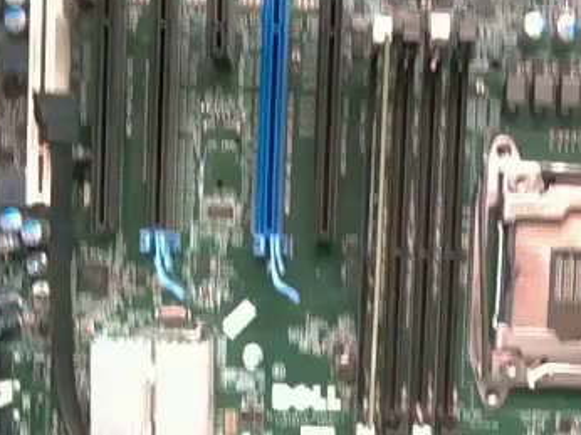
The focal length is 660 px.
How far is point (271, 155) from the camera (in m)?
0.24
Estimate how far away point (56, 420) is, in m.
0.25
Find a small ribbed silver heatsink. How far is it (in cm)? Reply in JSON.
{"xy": [155, 393], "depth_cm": 24.5}
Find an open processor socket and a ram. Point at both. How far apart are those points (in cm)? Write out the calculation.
Open processor socket: at (573, 276), depth ≈ 25.3 cm
Ram: at (380, 237), depth ≈ 25.0 cm
Gap in the image plane ≈ 7.6 cm
Depth gap = 25.3 - 25.0 = 0.3 cm
Straight-line distance = sqrt(gap in the image plane^2 + depth gap^2) = sqrt(7.6^2 + 0.3^2) = 7.6 cm
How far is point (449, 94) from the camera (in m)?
0.25
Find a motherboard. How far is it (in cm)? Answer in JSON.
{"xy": [323, 356], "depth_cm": 25.4}
